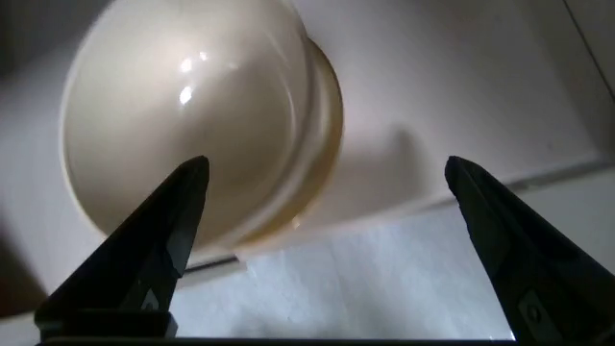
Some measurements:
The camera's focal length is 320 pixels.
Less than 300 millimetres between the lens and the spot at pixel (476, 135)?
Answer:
yes
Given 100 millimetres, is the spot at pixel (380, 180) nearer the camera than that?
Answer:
no
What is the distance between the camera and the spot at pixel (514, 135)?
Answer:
163 millimetres
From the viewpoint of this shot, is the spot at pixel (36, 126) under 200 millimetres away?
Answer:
no
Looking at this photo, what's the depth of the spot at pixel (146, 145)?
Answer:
184 millimetres
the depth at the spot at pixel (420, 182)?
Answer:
175 millimetres
